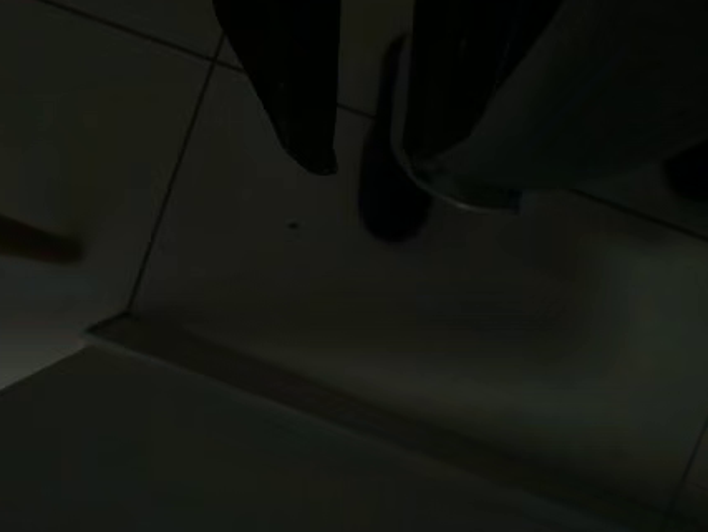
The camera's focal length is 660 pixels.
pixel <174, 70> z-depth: 60.4 centimetres
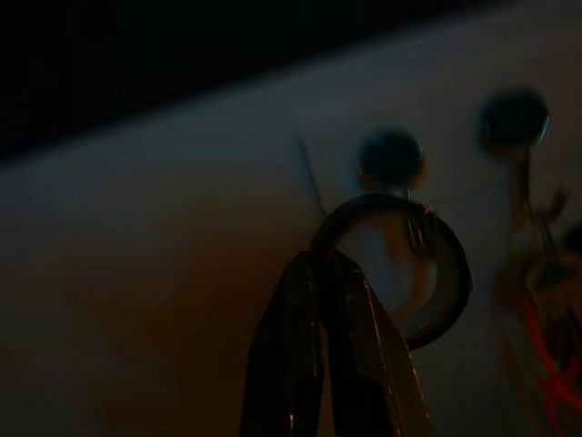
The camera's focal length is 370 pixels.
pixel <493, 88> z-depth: 11.8 centimetres
